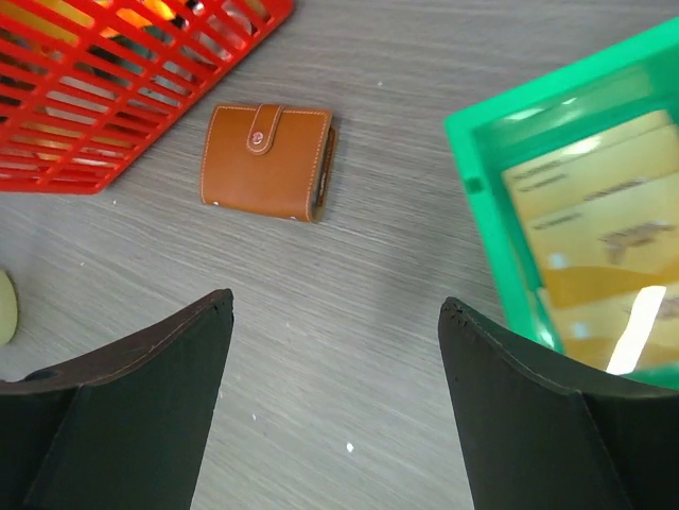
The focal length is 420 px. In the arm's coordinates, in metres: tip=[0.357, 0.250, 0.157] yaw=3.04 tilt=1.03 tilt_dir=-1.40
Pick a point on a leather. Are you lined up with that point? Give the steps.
Leather: pixel (267, 156)
Where the gripper would land if lowered vertically: (422, 301)
Gap right in the picture ≈ -0.105 m
Gap up in the picture ≈ 0.104 m
Picture right, in the arm's axes = (cos(yaw), sin(yaw)) = (cos(3.04), sin(3.04)) = (-0.995, 0.101)
Picture up, in the arm's axes = (-sin(yaw), cos(yaw)) = (-0.101, -0.995)
Move = gap right · picture right + gap up · picture up = -0.105 · (-0.995, 0.101) + 0.104 · (-0.101, -0.995) = (0.094, -0.114) m
New position = tip + move = (0.357, 0.250) + (0.094, -0.114) = (0.451, 0.136) m
Distance to move = √(0.094² + (-0.114)²) = 0.148 m
Lined up (within 0.02 m)? 0.148 ≥ 0.02, so no
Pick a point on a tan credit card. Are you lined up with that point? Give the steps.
Tan credit card: pixel (607, 247)
Where the gripper would land if lowered vertically: (422, 301)
Gap right in the picture ≈ 0.104 m
Gap up in the picture ≈ 0.031 m
Picture right, in the arm's axes = (cos(yaw), sin(yaw)) = (cos(3.04), sin(3.04)) = (-0.995, 0.101)
Picture up, in the arm's axes = (-sin(yaw), cos(yaw)) = (-0.101, -0.995)
Move = gap right · picture right + gap up · picture up = 0.104 · (-0.995, 0.101) + 0.031 · (-0.101, -0.995) = (-0.107, -0.020) m
New position = tip + move = (0.357, 0.250) + (-0.107, -0.020) = (0.250, 0.230) m
Distance to move = √((-0.107)² + (-0.020)²) = 0.109 m
Lined up (within 0.02 m)? 0.109 ≥ 0.02, so no
